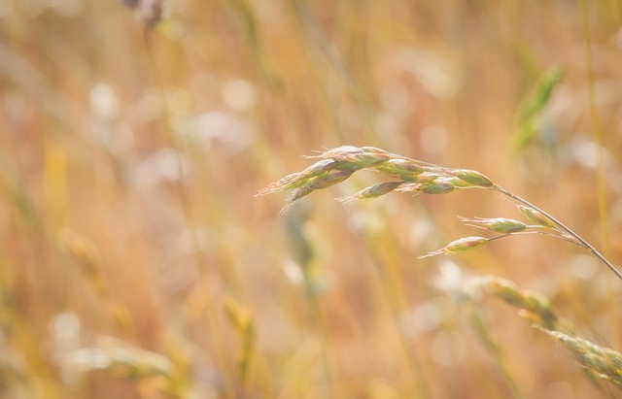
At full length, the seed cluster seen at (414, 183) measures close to 8 centimeters.
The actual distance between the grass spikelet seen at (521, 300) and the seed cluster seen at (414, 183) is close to 7 centimeters.
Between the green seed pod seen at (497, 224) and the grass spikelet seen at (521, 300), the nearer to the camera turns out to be the green seed pod.
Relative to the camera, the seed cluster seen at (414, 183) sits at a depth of 25 centimeters.
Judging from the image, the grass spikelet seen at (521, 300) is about 3 centimeters long.
